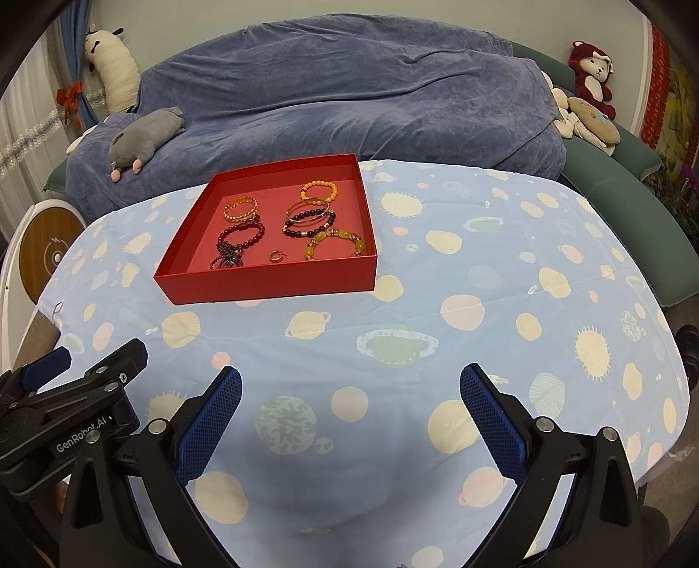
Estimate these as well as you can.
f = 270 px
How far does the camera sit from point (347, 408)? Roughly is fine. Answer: ~21 cm
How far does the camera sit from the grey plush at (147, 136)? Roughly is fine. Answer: ~73 cm
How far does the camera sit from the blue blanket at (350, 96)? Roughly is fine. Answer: ~96 cm
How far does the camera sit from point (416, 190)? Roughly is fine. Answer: ~40 cm
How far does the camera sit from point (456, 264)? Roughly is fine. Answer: ~30 cm
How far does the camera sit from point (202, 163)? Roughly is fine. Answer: ~77 cm
